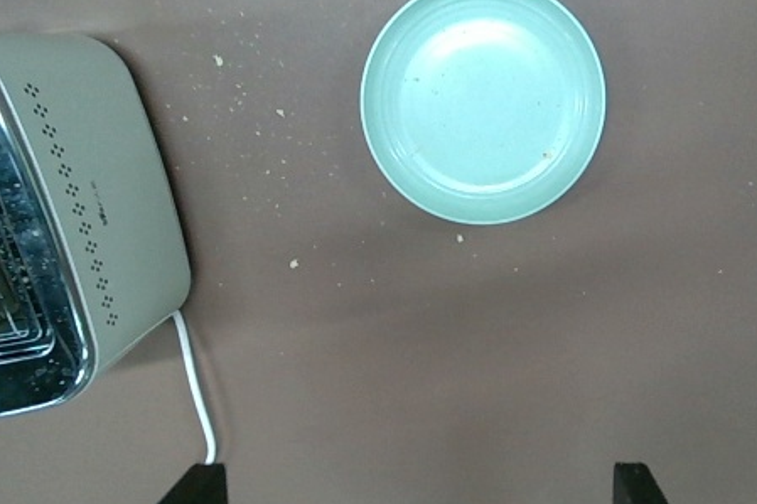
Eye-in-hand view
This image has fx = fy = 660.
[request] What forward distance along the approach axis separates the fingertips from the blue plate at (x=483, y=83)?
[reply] 39.2 centimetres
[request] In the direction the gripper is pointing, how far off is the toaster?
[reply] 24.2 centimetres
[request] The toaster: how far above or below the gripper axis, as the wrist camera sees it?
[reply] Up: 2.2 centimetres
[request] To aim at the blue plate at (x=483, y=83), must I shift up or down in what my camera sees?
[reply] Up
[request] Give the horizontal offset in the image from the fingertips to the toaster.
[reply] Left: 24.4 centimetres
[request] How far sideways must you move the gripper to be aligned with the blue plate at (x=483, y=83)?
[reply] Right: 2.5 centimetres
